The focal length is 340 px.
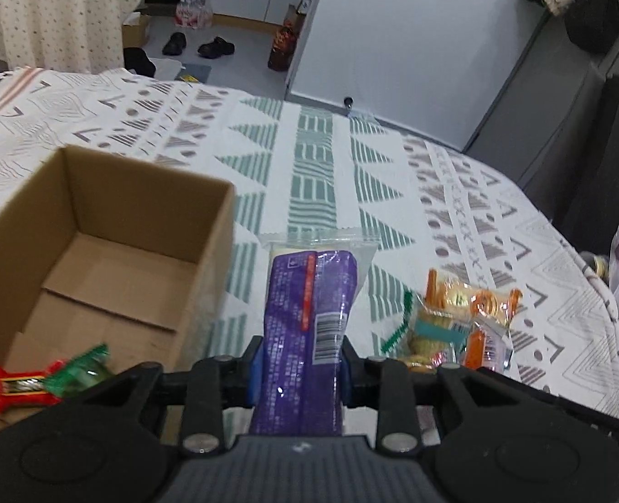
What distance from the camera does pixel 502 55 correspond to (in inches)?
45.78

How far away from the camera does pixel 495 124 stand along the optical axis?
52.91 inches

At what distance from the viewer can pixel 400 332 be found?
295mm

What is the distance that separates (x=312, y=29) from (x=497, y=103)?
0.92 meters

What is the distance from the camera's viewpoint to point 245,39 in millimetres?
1950

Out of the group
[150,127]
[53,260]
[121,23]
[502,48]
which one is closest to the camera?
[53,260]

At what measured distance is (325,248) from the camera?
16.0 centimetres

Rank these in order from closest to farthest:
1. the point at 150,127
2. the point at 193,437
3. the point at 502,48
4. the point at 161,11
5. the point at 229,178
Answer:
the point at 193,437 < the point at 229,178 < the point at 150,127 < the point at 502,48 < the point at 161,11

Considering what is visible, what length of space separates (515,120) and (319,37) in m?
0.91

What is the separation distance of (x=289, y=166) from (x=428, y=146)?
11.36 inches

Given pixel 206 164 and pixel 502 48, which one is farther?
pixel 502 48

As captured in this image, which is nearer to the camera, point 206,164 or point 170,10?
point 206,164

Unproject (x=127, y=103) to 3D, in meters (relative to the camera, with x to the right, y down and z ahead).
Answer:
(-0.279, -0.232, 0.434)

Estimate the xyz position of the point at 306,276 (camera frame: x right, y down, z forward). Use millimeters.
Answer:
(-1, 11, 150)

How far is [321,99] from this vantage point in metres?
1.45

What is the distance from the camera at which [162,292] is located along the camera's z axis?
0.836 ft

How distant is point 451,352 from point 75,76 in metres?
0.72

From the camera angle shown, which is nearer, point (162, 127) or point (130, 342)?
point (130, 342)

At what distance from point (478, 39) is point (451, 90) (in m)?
0.29

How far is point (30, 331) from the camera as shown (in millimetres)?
194

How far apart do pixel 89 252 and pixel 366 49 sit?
54.38 inches

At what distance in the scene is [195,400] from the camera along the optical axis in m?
0.07

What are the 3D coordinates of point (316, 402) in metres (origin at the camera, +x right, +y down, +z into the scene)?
(0.003, 0.056, 0.118)
